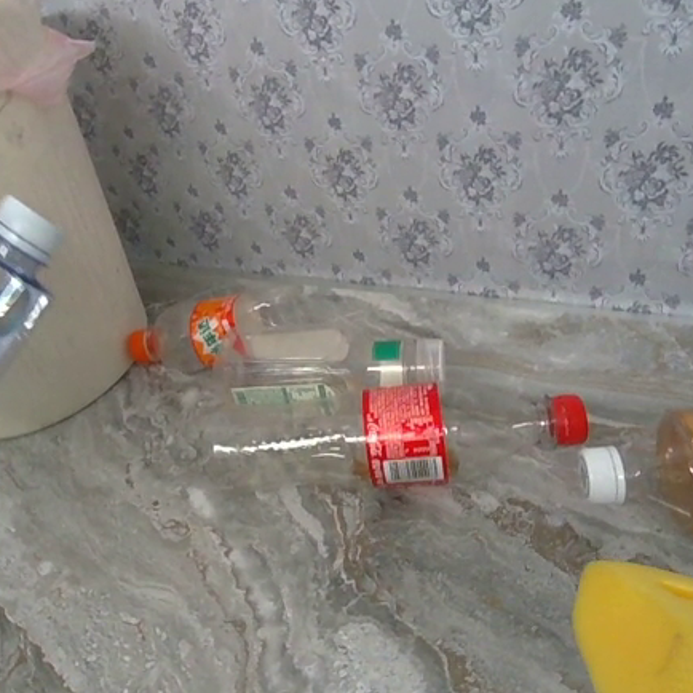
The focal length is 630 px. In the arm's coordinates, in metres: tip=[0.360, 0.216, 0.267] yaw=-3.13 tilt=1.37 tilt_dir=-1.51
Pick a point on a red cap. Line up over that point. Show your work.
Red cap: pixel (570, 425)
Where the gripper would land: below the picture
Offset right in the picture ≈ 0.131 m
Offset up in the picture ≈ 0.206 m
Picture right, in the arm's axes = (cos(yaw), sin(yaw)) = (cos(-3.13), sin(-3.13)) = (-1.000, -0.012)
Picture up, in the arm's axes = (-sin(yaw), cos(yaw)) = (0.012, -1.000)
Move = offset right * picture right + offset up * picture up = 0.131 * (-1.000, -0.012) + 0.206 * (0.012, -1.000) = (-0.129, -0.208) m
Target = tip + move = (0.360, 0.216) + (-0.129, -0.208) = (0.231, 0.008) m
Length of the move = sqrt((-0.129)^2 + (-0.208)^2) = 0.245 m
Lined up before the move (within 0.02 m)? 0.245 >= 0.02, so no
